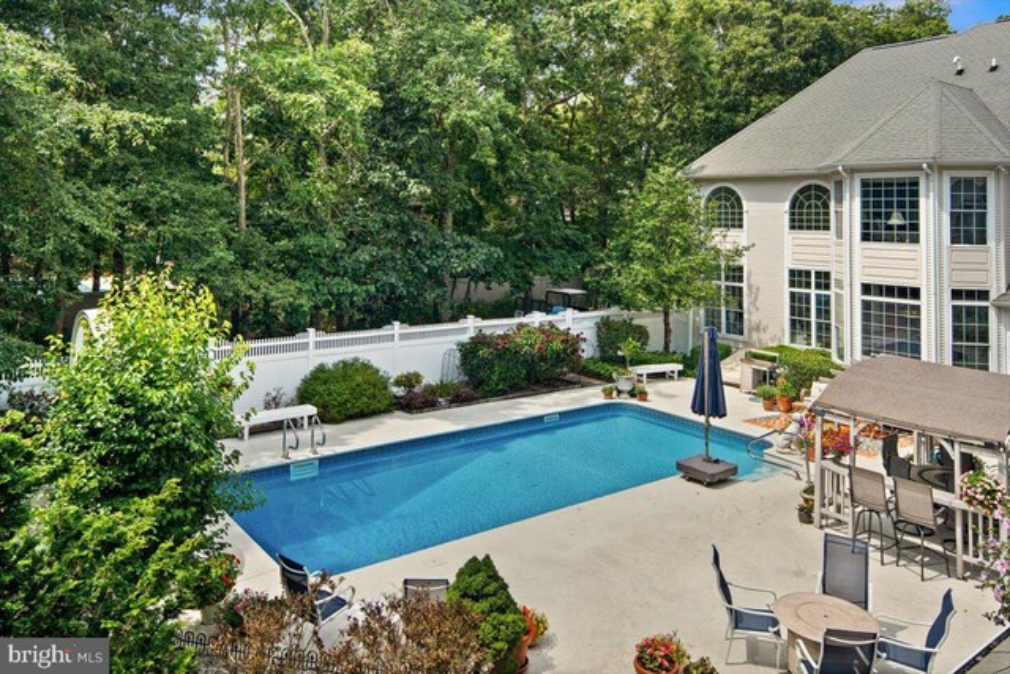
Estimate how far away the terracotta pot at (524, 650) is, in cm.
764.1
